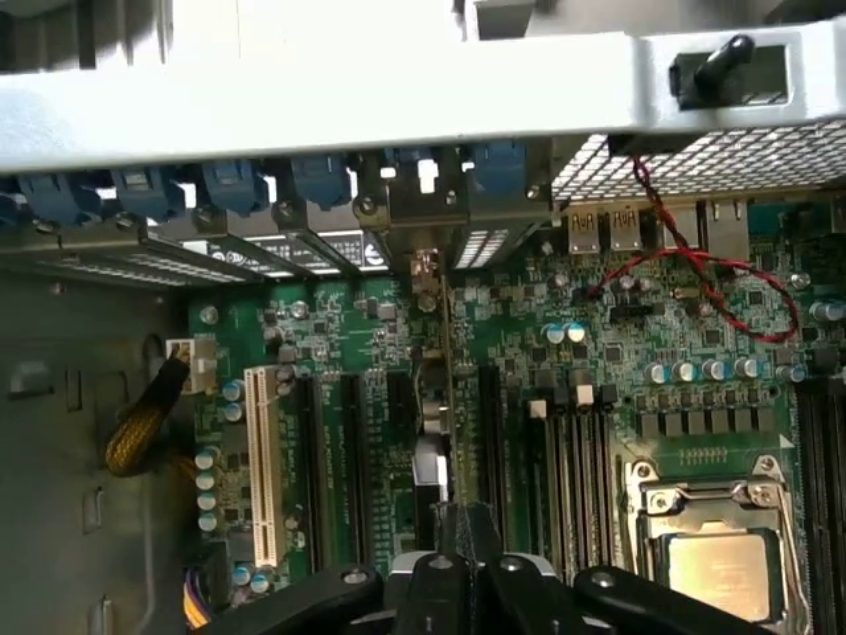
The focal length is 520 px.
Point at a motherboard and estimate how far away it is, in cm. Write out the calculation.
Location: (621, 430)
Endpoints: (194, 417), (804, 417)
Apparent span = 804 - 194 = 610 px
True span ≈ 27.8 cm
Depth = focal length · true span / apparent span = 520 · 27.8 / 610 = 23.7 cm
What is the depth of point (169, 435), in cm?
22.3
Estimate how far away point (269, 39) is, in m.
0.26
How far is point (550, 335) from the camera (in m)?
0.23
